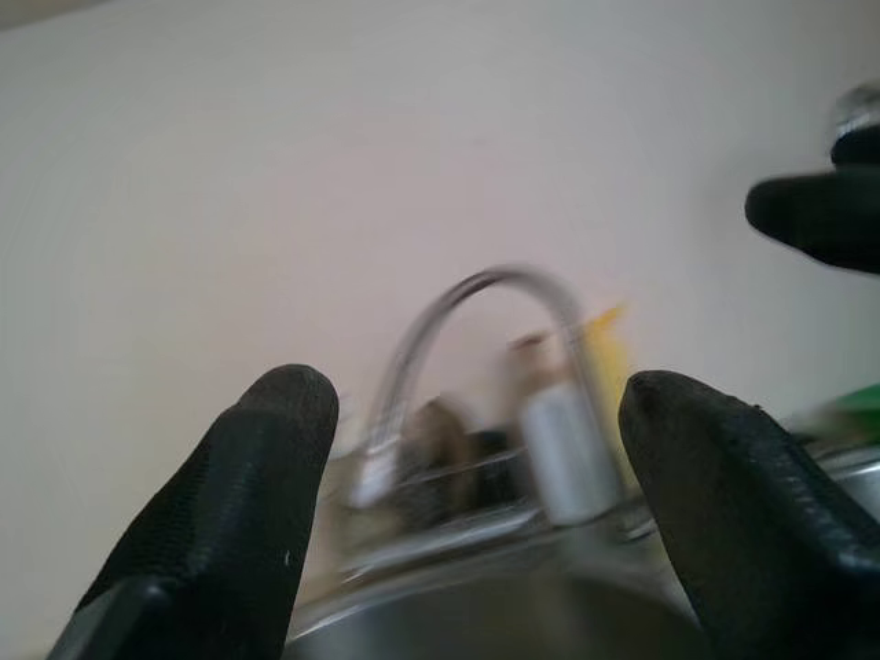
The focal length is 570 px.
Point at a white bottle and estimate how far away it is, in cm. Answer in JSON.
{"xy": [569, 457], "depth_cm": 51.2}
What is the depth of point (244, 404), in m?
0.078
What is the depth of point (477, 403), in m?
0.578
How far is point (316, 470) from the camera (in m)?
0.090
